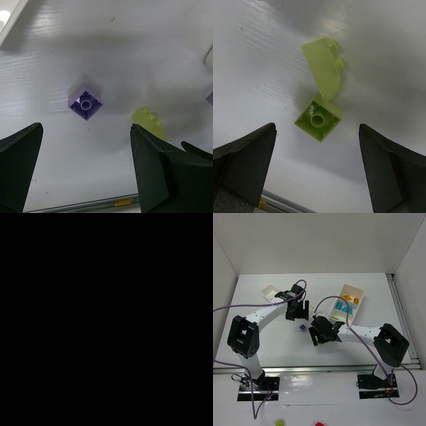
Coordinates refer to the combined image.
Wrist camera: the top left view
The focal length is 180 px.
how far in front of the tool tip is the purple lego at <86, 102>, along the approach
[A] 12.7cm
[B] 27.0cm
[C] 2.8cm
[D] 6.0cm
D
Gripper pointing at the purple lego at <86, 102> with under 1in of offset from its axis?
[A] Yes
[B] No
B
